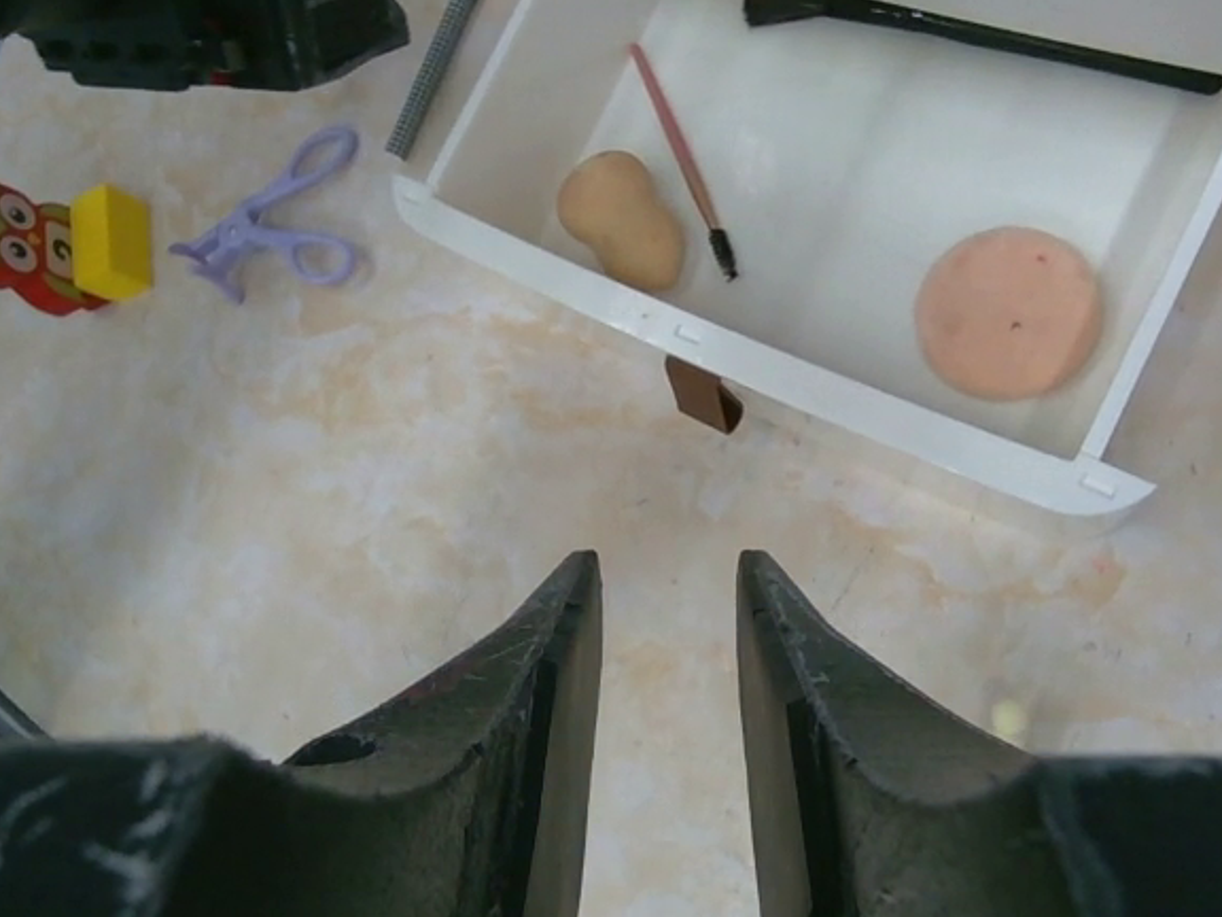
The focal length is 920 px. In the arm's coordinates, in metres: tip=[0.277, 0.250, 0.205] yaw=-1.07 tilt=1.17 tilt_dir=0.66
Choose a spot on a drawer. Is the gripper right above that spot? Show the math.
Drawer: pixel (883, 141)
Where the gripper would land: (858, 634)
Gap right in the picture ≈ 0.021 m
Gap up in the picture ≈ 0.179 m
Picture right, in the arm's axes = (cos(yaw), sin(yaw)) = (cos(-1.07), sin(-1.07)) = (0.480, -0.877)
Picture up, in the arm's axes = (-sin(yaw), cos(yaw)) = (0.877, 0.480)
Move = gap right * picture right + gap up * picture up = 0.021 * (0.480, -0.877) + 0.179 * (0.877, 0.480) = (0.167, 0.068) m
Goal = tip + move = (0.277, 0.250) + (0.167, 0.068) = (0.444, 0.318) m
Distance to move = sqrt(0.167^2 + 0.068^2) = 0.180 m
Lined up (within 0.02 m)? 0.180 >= 0.02, so no
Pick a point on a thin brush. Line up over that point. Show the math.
Thin brush: pixel (646, 73)
Where the gripper would land: (858, 634)
Gap right in the picture ≈ -0.073 m
Gap up in the picture ≈ 0.227 m
Picture right, in the arm's axes = (cos(yaw), sin(yaw)) = (cos(-1.07), sin(-1.07)) = (0.480, -0.877)
Picture up, in the arm's axes = (-sin(yaw), cos(yaw)) = (0.877, 0.480)
Move = gap right * picture right + gap up * picture up = -0.073 * (0.480, -0.877) + 0.227 * (0.877, 0.480) = (0.164, 0.173) m
Goal = tip + move = (0.277, 0.250) + (0.164, 0.173) = (0.441, 0.423) m
Distance to move = sqrt(0.164^2 + 0.173^2) = 0.238 m
Lined up before moving (within 0.02 m)? 0.238 >= 0.02, so no
